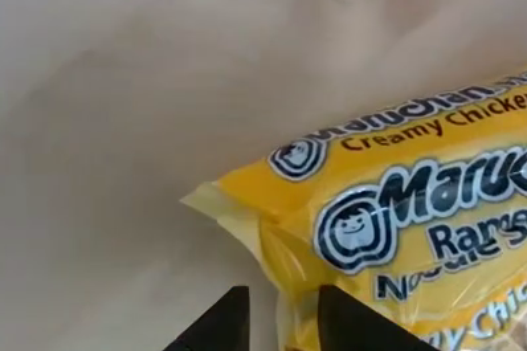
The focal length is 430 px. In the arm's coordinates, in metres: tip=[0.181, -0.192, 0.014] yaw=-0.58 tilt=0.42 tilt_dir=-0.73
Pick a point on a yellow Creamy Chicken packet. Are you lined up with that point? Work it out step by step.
Yellow Creamy Chicken packet: pixel (450, 236)
Where the gripper would land: (281, 302)
Error right in the picture ≈ 0.038 m
Error up in the picture ≈ 0.017 m
Picture right, in the arm's axes = (cos(yaw), sin(yaw)) = (cos(-0.58), sin(-0.58)) = (0.836, -0.548)
Picture up, in the arm's axes = (-sin(yaw), cos(yaw)) = (0.548, 0.836)
Move = error right × picture right + error up × picture up = 0.038 × (0.836, -0.548) + 0.017 × (0.548, 0.836) = (0.041, -0.007) m
Goal = tip + move = (0.181, -0.192) + (0.041, -0.007) = (0.222, -0.199) m
Distance to move = √(0.041² + (-0.007)²) = 0.042 m
Lined up (within 0.02 m)? 0.042 ≥ 0.02, so no
